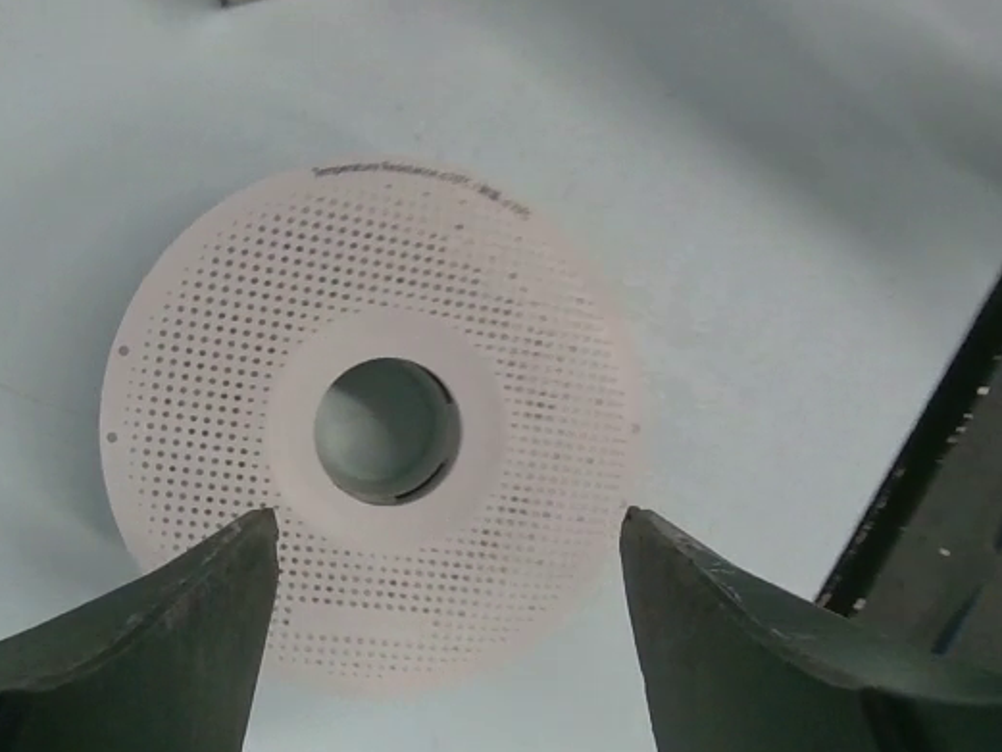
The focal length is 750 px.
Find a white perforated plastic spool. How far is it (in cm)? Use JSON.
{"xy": [327, 270], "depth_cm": 26.7}
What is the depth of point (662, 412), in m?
0.369
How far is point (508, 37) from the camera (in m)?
0.341
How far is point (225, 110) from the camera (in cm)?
31.8
